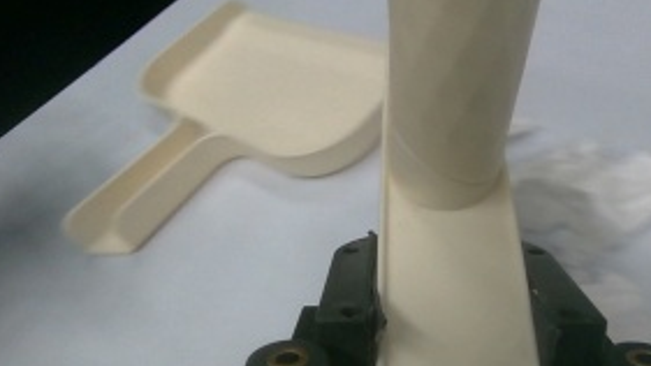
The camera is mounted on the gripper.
(1) How long is the handle seen at 114,221 in actual size in centimeters?
Solution: 8.3 cm
(2) How far away from the viewer does the handle seen at 114,221 sit in centimeters?
Solution: 23.7 cm
